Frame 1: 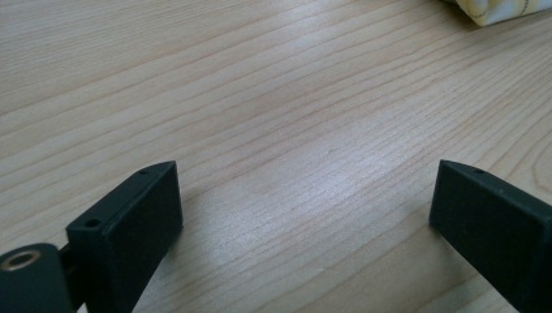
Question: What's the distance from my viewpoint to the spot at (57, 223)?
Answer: 9.9 cm

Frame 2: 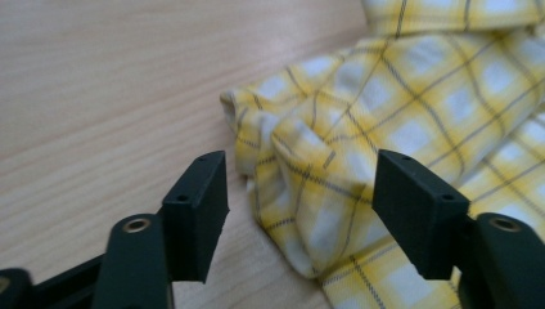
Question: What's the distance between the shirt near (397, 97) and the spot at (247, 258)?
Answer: 10.3 cm

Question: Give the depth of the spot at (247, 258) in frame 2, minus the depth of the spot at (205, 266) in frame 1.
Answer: 2.6 cm

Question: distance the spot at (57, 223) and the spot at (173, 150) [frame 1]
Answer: 4.7 cm

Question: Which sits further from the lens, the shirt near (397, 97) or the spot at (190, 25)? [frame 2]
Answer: The spot at (190, 25)

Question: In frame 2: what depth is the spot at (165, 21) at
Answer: 22.0 cm

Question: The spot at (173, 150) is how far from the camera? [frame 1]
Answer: 11.2 cm

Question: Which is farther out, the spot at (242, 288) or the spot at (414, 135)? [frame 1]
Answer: The spot at (414, 135)

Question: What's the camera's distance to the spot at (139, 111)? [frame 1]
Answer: 12.1 cm

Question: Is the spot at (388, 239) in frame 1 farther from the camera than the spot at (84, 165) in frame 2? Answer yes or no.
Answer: No

